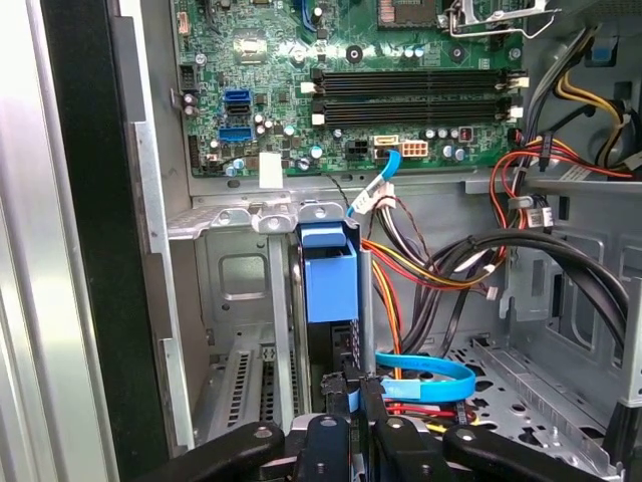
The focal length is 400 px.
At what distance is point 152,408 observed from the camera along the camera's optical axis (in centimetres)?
14.2

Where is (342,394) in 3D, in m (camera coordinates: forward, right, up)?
(0.150, 0.008, -0.056)

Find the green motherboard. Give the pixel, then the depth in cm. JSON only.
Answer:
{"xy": [272, 90], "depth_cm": 27.3}

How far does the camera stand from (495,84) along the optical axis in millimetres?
282

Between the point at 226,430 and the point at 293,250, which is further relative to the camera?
the point at 226,430

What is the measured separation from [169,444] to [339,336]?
0.251ft

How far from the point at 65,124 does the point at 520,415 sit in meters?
0.272

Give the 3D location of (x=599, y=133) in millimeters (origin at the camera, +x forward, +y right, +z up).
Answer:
(313, 222, 90)

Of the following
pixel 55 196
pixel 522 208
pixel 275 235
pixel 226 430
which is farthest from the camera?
pixel 522 208

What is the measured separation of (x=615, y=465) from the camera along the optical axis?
18.7cm

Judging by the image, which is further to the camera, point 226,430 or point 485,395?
point 485,395

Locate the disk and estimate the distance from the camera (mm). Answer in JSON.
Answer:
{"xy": [331, 282], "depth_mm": 158}

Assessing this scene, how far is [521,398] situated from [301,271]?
0.189 metres

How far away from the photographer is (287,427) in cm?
17.0

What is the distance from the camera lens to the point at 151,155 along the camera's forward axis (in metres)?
0.132

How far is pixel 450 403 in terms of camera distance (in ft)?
0.563

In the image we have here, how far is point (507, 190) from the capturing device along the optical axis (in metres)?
0.287

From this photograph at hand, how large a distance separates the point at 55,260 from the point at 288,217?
78mm

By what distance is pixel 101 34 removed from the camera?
0.119m
